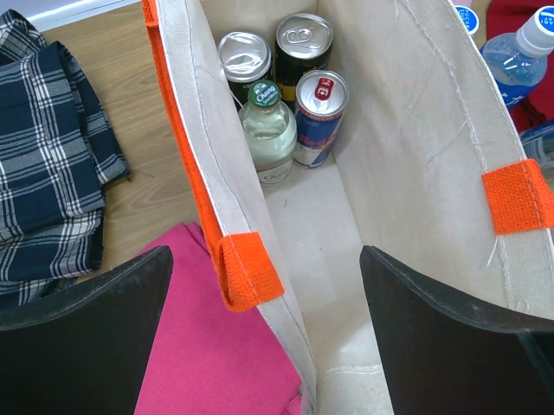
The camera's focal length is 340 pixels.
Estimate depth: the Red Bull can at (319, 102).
Approximately 32.3 cm.
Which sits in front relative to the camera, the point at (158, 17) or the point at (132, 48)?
The point at (158, 17).
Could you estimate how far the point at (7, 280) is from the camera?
Approximately 36.9 cm.
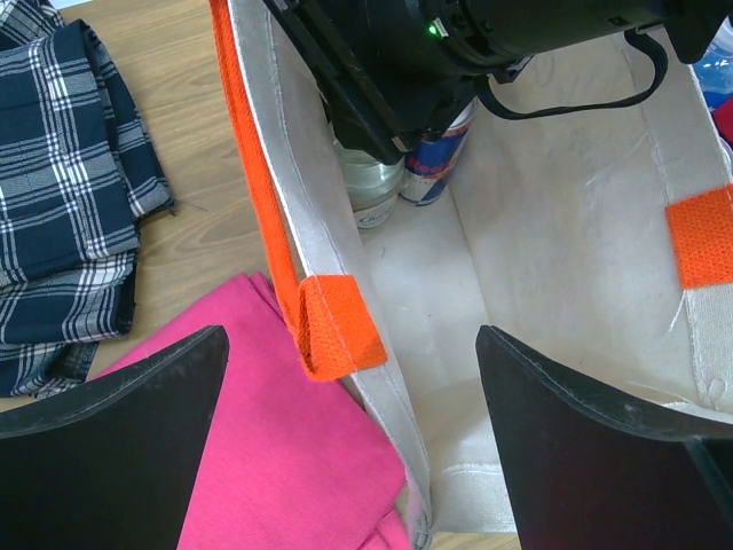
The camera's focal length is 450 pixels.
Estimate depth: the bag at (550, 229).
Approximately 29.0 cm.
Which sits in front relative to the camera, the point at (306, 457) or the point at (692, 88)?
The point at (692, 88).
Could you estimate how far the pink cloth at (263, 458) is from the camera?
Approximately 35.6 cm.
